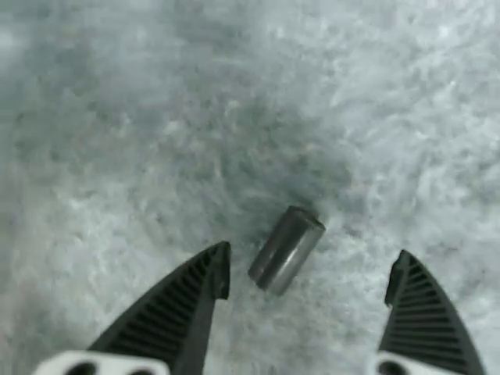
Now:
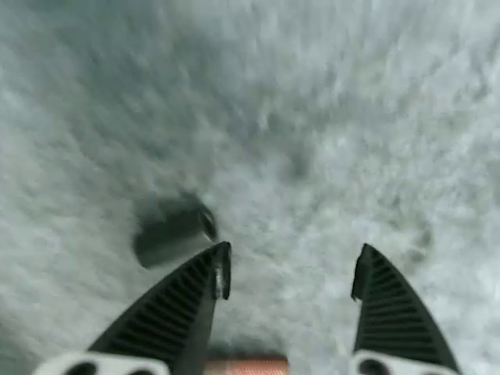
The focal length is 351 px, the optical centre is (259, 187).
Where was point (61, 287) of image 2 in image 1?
hidden
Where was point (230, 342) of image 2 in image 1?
out of view
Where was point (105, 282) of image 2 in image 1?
hidden
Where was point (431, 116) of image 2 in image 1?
out of view
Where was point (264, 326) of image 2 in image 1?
out of view
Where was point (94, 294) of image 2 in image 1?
hidden
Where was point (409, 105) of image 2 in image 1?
out of view
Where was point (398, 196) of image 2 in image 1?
out of view
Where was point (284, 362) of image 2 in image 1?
out of view
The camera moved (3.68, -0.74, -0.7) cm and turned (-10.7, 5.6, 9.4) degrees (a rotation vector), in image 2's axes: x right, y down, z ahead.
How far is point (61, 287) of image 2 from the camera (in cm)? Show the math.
Same point in image 1: hidden, so can't triangulate
Estimated depth ≈ 18.7 cm
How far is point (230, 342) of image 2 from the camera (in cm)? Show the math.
Same point in image 1: out of view, so can't triangulate
Estimated depth ≈ 18.3 cm
